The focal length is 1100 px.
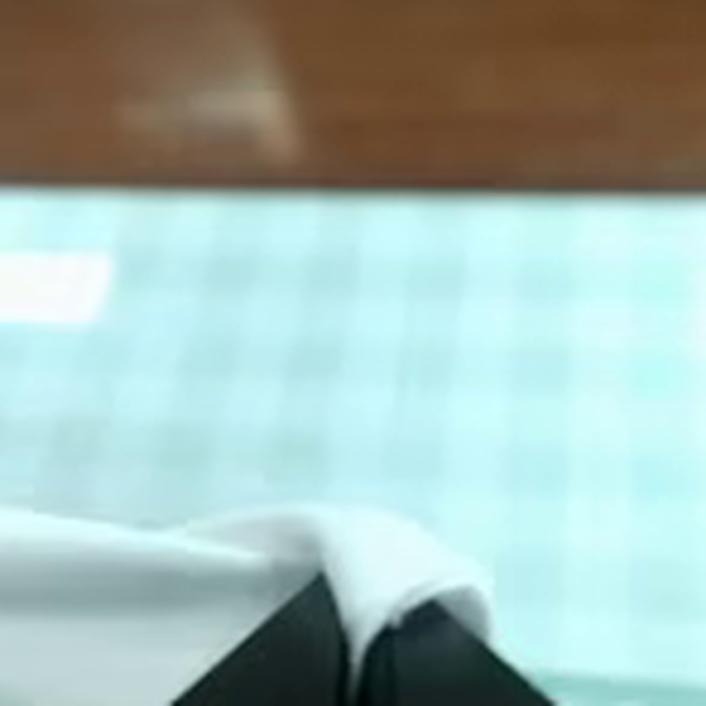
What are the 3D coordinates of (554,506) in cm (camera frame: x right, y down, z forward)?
(12.6, 9.6, 68.8)

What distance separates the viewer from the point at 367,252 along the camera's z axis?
826mm

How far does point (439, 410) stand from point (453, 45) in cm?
75.0

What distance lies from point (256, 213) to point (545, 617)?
0.387m

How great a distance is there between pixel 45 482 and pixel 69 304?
0.496ft

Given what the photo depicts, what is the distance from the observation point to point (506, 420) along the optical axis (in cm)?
72.9

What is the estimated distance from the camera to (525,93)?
4.276ft

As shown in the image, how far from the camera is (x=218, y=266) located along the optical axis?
0.835 m

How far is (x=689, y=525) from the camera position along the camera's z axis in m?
0.669

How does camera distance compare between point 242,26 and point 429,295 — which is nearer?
point 429,295

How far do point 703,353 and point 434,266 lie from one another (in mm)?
199

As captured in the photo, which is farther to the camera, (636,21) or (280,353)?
(636,21)

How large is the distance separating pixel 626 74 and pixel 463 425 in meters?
0.728

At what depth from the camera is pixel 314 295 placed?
80.9cm

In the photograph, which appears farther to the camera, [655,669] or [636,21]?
[636,21]

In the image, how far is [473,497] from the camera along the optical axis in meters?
0.700

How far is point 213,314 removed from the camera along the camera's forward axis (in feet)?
2.660

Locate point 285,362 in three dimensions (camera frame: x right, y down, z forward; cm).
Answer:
(-4.8, 0.7, 77.9)

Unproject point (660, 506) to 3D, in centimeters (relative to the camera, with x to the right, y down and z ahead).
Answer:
(19.0, 9.5, 67.8)

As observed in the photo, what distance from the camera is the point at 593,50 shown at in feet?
4.368

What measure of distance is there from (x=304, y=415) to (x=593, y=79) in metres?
0.734
